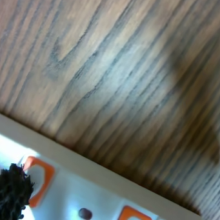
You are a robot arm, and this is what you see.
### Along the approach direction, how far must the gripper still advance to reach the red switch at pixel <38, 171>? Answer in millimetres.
8 millimeters

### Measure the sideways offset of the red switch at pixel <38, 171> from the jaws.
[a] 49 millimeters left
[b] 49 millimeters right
[a]

